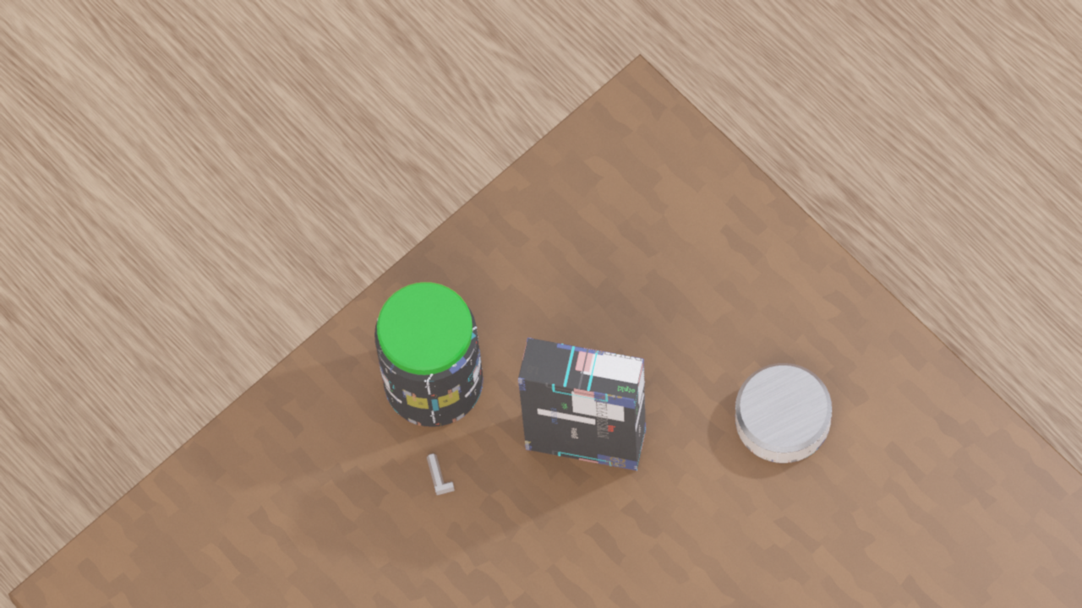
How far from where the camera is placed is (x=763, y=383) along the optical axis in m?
3.58

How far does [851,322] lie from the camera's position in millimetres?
3641

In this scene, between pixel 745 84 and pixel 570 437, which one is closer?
pixel 570 437

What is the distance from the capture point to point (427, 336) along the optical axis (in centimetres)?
350.0

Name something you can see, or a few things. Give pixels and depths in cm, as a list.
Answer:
- can (783, 413): 357.2 cm
- hex key (438, 476): 359.0 cm

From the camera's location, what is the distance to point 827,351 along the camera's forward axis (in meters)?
3.63

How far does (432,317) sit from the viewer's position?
3.51 meters

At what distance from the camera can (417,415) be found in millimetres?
3588

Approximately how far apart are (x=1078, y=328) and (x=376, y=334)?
1.26 m

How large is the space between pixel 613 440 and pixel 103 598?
47.2cm

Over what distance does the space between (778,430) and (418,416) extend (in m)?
0.32

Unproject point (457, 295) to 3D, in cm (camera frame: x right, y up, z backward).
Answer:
(-7.2, 0.7, -351.4)

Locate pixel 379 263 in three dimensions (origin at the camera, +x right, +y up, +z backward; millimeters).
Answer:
(-183, 46, -4600)

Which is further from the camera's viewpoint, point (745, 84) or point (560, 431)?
point (745, 84)

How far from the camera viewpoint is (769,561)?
3557 mm

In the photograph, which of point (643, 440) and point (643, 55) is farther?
point (643, 55)

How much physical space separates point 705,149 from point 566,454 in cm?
32.6

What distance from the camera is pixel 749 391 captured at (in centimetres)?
358.1
